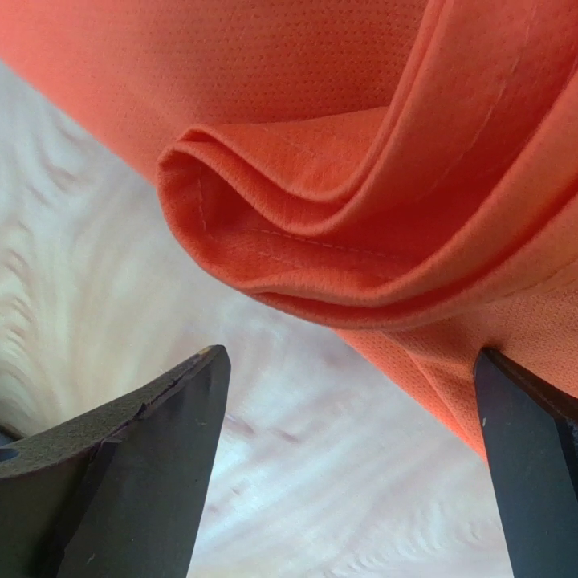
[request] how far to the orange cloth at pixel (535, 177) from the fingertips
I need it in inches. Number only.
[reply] 3.0
